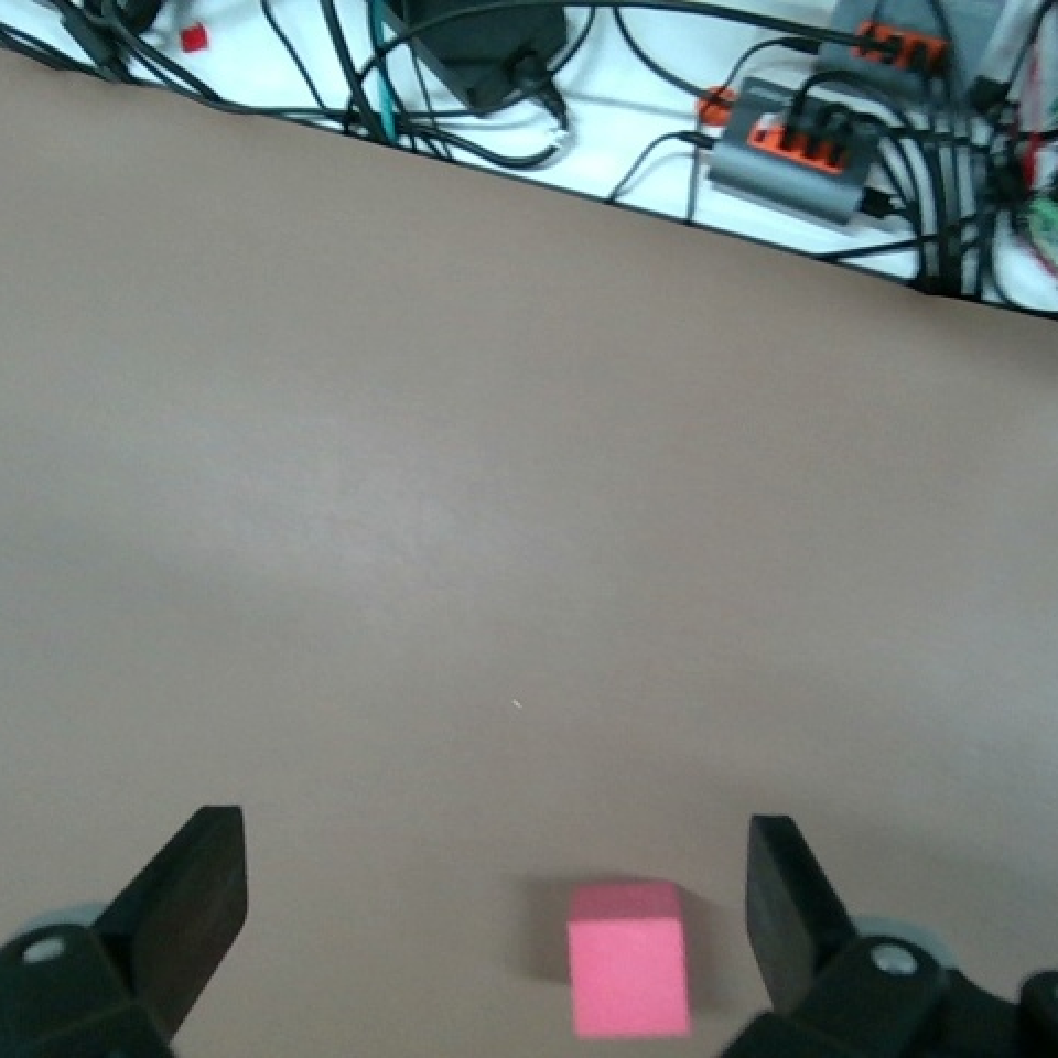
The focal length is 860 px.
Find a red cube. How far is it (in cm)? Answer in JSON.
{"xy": [629, 957], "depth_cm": 44.7}
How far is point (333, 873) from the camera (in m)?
0.526
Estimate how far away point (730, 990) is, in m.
0.497
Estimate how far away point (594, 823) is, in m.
0.513
